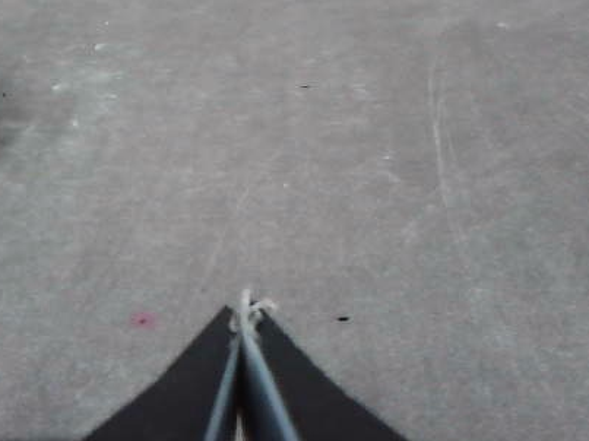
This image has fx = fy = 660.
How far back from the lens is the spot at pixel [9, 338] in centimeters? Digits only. 27.9
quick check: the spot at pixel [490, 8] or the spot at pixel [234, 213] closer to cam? spot at pixel [234, 213]
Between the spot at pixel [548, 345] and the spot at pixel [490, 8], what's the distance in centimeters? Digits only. 43.3
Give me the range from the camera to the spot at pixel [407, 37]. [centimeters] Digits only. 56.8
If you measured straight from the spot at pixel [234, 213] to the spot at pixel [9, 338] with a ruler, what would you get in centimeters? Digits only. 13.0
